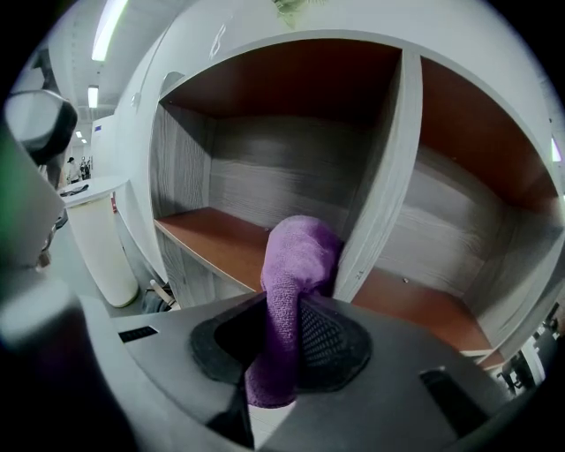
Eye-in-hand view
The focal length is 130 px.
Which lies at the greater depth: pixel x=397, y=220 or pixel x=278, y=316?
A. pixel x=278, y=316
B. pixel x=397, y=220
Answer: B
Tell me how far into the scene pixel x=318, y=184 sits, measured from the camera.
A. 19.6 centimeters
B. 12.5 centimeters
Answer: A
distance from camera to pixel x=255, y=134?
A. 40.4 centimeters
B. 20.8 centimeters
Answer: B
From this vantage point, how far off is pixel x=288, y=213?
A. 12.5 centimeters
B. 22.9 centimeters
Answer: B
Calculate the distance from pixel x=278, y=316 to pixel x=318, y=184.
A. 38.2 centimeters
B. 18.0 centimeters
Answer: B
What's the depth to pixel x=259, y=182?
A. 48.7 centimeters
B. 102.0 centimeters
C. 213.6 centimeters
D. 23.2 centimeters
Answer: D
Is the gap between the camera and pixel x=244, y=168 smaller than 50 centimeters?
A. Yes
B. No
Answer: A
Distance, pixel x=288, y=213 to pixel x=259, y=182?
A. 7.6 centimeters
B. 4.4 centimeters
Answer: A
